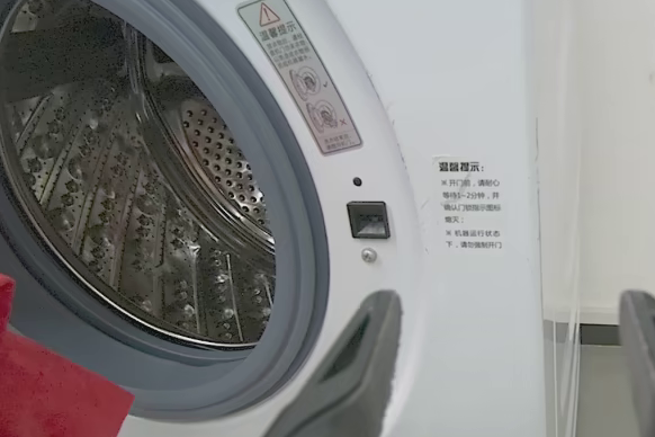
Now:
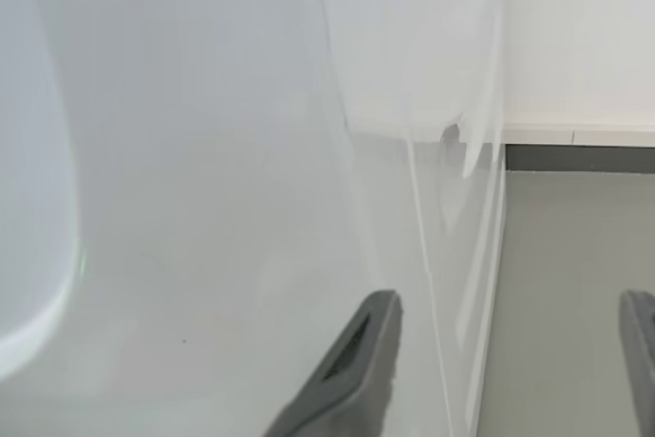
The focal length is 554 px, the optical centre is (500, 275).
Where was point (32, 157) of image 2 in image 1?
hidden
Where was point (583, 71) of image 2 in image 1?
[641, 270]
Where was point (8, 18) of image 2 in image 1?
hidden
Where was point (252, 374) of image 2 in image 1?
out of view
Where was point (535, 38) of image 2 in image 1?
[603, 246]
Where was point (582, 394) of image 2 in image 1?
out of view
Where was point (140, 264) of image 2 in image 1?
[421, 433]
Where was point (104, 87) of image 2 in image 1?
[441, 356]
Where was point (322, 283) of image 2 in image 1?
out of view
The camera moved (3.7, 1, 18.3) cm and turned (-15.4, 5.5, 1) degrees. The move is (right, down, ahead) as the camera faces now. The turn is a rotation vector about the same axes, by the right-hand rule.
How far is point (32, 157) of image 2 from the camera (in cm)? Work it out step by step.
Match in image 1: hidden, so can't triangulate
Depth ≈ 18.3 cm
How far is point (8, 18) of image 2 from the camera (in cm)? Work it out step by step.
Match in image 1: hidden, so can't triangulate
Depth ≈ 15.0 cm
